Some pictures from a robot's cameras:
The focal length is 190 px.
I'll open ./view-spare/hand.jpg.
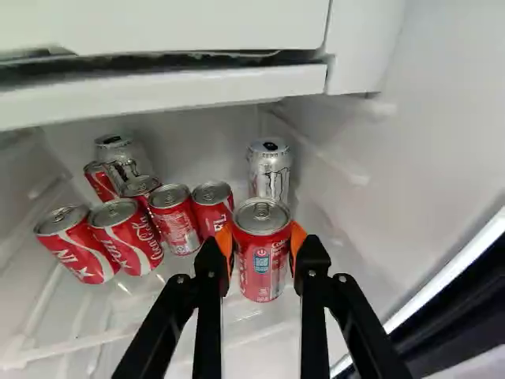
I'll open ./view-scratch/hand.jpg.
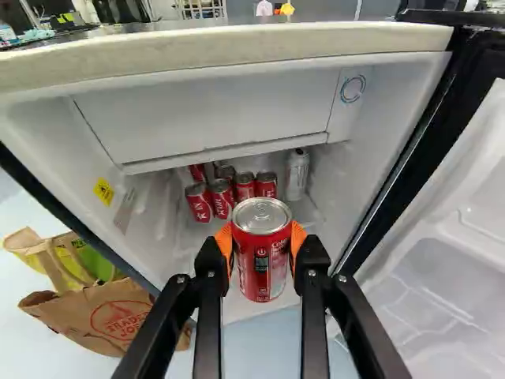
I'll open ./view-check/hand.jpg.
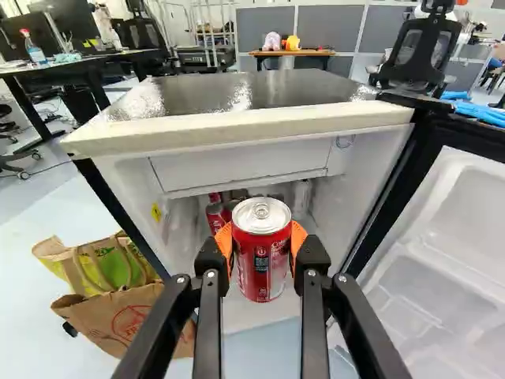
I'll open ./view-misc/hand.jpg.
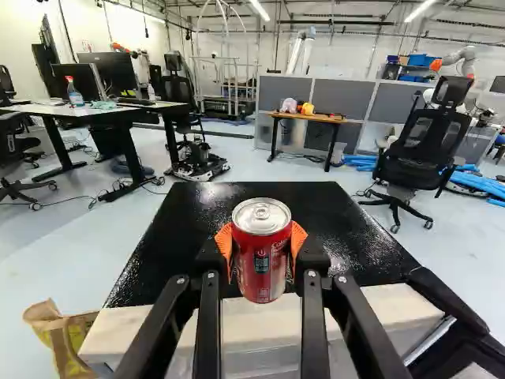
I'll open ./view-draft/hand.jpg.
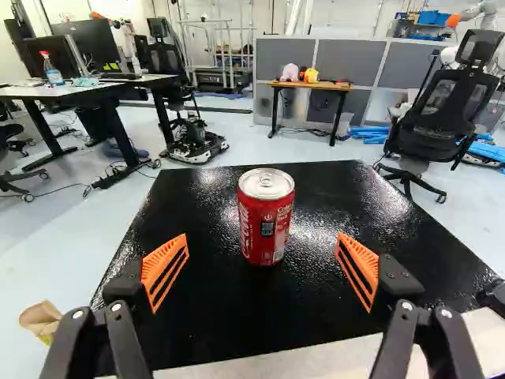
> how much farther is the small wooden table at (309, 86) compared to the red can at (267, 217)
The small wooden table at (309, 86) is farther by 200.6 cm.
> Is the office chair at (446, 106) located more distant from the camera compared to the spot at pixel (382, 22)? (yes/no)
No.
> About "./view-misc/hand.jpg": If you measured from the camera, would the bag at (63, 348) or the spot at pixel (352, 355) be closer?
The spot at pixel (352, 355) is closer.
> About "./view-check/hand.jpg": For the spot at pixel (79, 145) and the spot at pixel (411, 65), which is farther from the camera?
The spot at pixel (411, 65) is more distant.
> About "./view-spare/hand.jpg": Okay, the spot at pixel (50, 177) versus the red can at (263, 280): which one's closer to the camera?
The red can at (263, 280) is closest.
